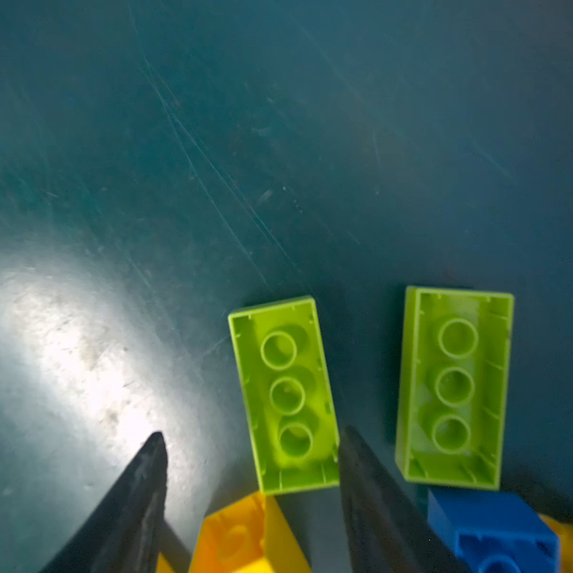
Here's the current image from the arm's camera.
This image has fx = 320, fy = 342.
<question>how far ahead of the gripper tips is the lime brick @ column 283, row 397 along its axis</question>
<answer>approx. 2.5 cm</answer>
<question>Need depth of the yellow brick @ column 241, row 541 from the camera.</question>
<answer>approx. 11.5 cm</answer>
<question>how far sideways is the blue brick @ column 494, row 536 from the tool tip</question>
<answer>8.3 cm to the right</answer>
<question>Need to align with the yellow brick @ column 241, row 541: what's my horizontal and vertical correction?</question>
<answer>0.0 cm to the left; 4.6 cm down</answer>
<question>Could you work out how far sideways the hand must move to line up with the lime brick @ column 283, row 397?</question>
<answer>1.5 cm to the right</answer>
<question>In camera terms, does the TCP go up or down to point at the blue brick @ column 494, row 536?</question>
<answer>down</answer>
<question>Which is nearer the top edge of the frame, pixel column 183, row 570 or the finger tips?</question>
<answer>the finger tips</answer>
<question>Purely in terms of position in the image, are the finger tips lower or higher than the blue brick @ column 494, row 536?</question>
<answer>higher</answer>
